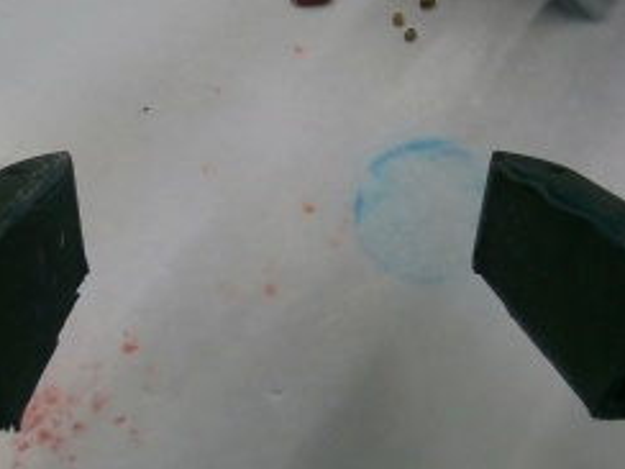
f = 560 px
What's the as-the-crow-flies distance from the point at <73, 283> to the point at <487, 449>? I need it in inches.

About 3.9 inches

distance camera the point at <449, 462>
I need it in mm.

About 133 millimetres

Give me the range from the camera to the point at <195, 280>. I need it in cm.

About 16.9 centimetres

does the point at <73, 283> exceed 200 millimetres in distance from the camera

No

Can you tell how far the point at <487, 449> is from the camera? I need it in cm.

About 13.3 centimetres

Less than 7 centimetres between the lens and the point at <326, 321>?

No

